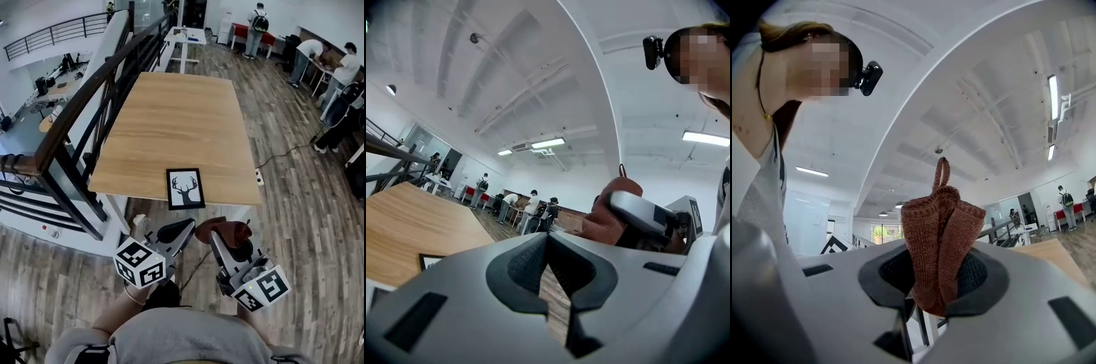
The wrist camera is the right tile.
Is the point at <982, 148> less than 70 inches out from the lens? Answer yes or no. No.
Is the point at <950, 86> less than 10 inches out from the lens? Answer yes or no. No.
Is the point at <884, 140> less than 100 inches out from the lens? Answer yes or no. Yes.
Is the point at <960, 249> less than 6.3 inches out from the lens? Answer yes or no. Yes.
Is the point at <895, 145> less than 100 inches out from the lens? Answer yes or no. Yes.
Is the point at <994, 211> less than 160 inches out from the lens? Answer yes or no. No.
